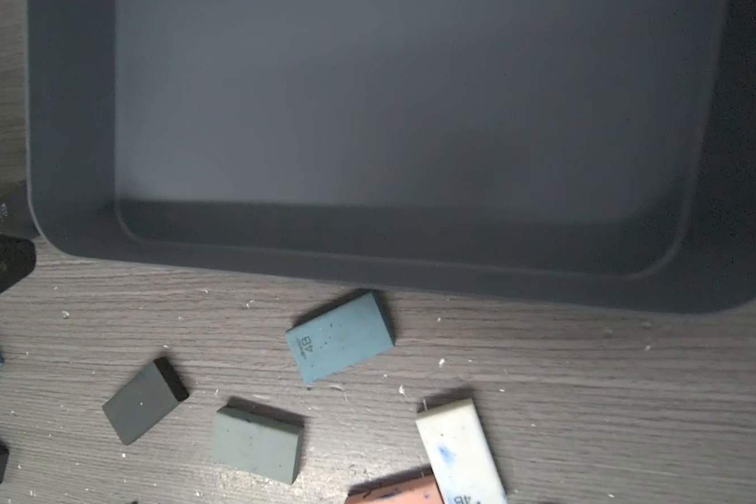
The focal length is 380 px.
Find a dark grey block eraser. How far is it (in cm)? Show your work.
Position in the image: (155, 392)
Edges: (129, 382), (160, 419)
Span in pixels = √((160 − 129)² + (419 − 382)²) = 48 px
Real span ≈ 2.5 cm
Distance = focal length × real span / span in pixels = 380 × 2.5 / 48 = 19.8 cm
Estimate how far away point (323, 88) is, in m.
0.167
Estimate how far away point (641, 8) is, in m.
0.133
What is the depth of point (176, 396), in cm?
19.9
